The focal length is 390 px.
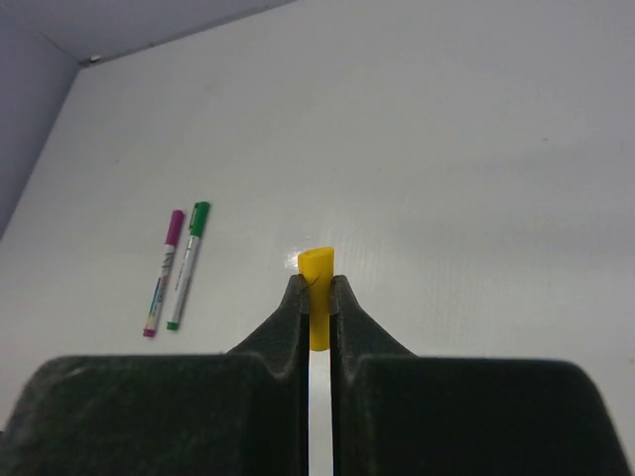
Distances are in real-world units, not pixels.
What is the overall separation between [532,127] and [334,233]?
180mm

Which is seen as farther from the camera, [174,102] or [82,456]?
[174,102]

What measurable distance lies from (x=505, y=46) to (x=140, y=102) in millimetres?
504

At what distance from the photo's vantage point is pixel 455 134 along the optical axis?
1.083 feet

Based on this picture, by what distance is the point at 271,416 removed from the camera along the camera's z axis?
0.159 ft

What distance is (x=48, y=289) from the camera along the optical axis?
0.517 metres

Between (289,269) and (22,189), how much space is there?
0.603m

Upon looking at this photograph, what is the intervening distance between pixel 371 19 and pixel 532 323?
1.166 ft

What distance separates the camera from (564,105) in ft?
0.973

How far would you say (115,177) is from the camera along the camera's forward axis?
0.540 meters

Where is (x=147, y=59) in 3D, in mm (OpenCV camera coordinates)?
(-287, -299, 626)

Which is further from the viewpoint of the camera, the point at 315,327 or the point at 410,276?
the point at 410,276

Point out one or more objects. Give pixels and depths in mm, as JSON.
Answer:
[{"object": "purple-capped pen", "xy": [164, 273], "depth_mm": 418}, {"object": "green-capped pen", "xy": [188, 266], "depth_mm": 407}, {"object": "yellow cap", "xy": [317, 266], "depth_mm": 141}]

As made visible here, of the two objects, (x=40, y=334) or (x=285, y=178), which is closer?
(x=285, y=178)

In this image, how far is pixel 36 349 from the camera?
0.482m

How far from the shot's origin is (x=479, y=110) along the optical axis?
328 millimetres

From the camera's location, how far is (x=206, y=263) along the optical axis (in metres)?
0.404

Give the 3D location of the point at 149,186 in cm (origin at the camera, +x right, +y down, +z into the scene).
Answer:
(-22.4, -7.2, 49.6)
